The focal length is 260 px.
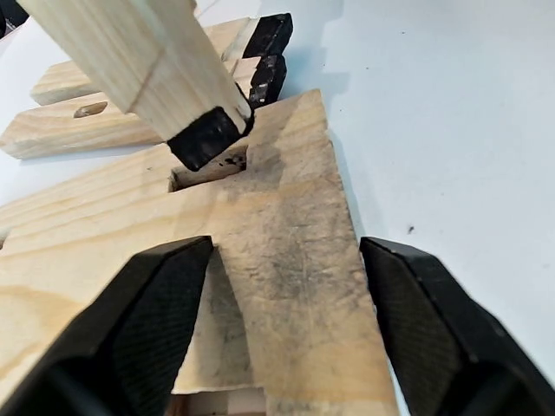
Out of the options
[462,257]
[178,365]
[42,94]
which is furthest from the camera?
[42,94]

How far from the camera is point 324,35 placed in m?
0.189

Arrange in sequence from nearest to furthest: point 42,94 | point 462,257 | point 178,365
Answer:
point 178,365
point 462,257
point 42,94

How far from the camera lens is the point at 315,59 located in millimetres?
182

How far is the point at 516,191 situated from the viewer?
11.0 cm

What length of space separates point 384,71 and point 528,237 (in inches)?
4.66

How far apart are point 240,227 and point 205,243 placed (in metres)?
0.016

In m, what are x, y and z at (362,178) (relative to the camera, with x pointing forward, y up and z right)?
(0.130, 0.024, 0.040)

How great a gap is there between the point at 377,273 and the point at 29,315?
5.63 inches

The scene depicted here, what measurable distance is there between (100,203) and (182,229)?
2.27 inches

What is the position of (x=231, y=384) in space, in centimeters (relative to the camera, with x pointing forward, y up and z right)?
(8.0, -4.8, -1.5)

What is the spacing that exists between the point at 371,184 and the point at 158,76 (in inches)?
3.83

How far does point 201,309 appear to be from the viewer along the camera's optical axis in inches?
3.69

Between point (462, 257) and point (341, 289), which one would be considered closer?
point (341, 289)

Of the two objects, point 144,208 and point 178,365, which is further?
point 144,208

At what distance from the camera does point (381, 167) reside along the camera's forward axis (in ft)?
0.425

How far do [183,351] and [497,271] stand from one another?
4.48 inches

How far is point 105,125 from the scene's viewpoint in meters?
0.177

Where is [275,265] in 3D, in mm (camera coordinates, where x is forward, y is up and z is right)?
(91, -14, -3)

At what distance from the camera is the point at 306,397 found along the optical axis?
0.071 meters

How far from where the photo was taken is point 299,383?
73 millimetres

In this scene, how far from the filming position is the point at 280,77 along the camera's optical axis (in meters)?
0.157

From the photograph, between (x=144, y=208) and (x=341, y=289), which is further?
(x=144, y=208)
